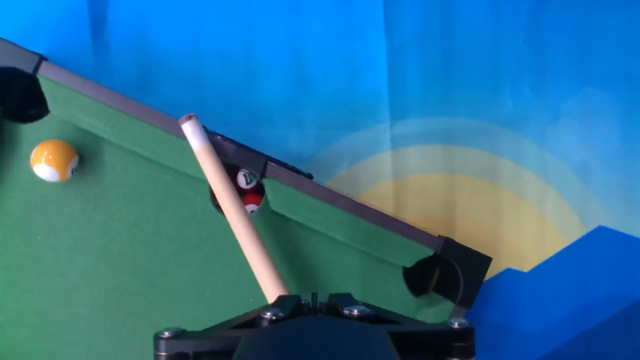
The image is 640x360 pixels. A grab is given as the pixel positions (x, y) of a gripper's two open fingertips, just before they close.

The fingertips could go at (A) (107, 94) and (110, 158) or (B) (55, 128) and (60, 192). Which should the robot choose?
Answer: B

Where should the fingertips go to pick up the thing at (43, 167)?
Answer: [[58, 123], [66, 196]]

